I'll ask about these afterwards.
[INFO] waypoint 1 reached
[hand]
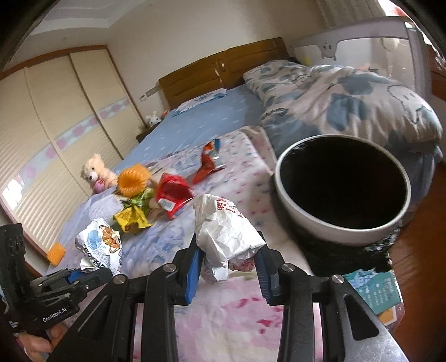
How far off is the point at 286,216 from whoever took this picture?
19.0cm.

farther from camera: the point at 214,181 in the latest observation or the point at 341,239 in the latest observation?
The point at 214,181 in the latest observation.

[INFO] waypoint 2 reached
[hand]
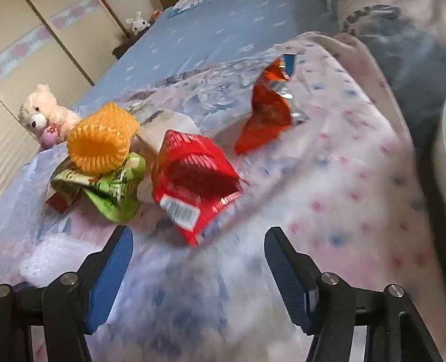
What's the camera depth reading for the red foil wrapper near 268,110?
19.9cm.

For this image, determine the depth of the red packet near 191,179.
17.4cm.

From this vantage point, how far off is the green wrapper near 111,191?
22.2cm.

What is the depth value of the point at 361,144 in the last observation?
16.3cm.

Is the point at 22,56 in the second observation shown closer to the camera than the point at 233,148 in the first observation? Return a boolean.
False

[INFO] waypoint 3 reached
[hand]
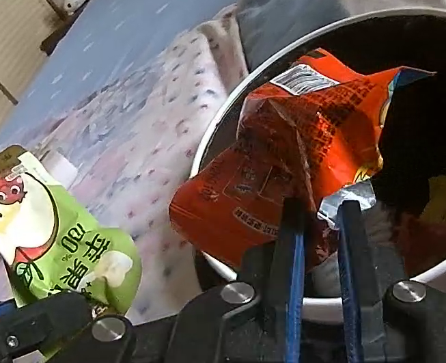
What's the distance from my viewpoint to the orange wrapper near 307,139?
10.5cm.

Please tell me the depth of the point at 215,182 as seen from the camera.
14.2cm.

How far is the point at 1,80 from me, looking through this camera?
207.8cm.

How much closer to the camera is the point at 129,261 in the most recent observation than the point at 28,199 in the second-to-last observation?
22.3cm.

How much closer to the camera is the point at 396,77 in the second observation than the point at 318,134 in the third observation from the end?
9.3cm.

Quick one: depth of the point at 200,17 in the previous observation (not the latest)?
107.8cm.

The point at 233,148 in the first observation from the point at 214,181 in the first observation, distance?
11.6cm.

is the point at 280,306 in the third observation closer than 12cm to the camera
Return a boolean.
True

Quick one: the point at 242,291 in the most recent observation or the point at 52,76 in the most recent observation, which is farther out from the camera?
The point at 52,76 in the most recent observation.

